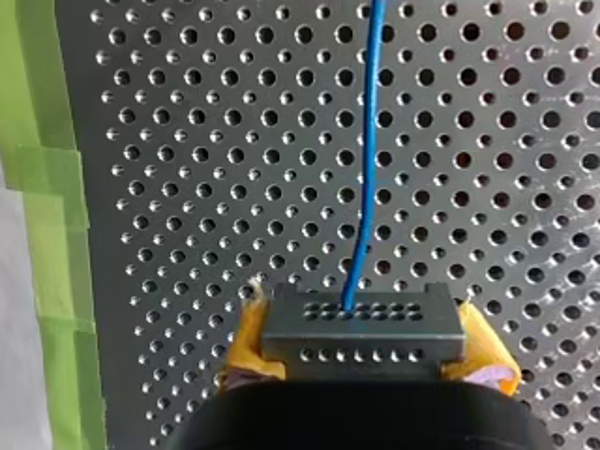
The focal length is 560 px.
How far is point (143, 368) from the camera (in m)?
0.36
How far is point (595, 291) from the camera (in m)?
0.29
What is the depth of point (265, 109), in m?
0.29
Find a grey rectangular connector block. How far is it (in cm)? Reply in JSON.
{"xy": [389, 342], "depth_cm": 11.3}
